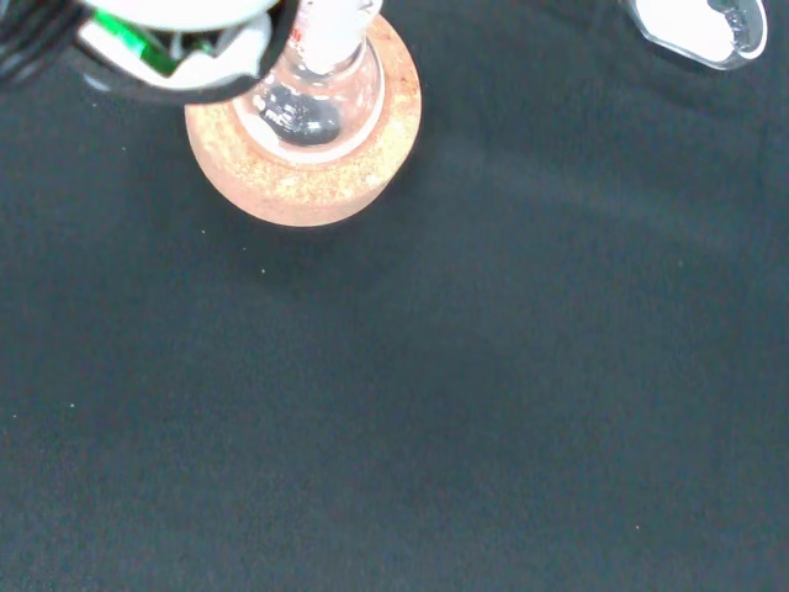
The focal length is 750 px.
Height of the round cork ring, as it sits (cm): 2.8
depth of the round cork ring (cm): 24.5
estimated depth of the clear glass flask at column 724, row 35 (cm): 32.8
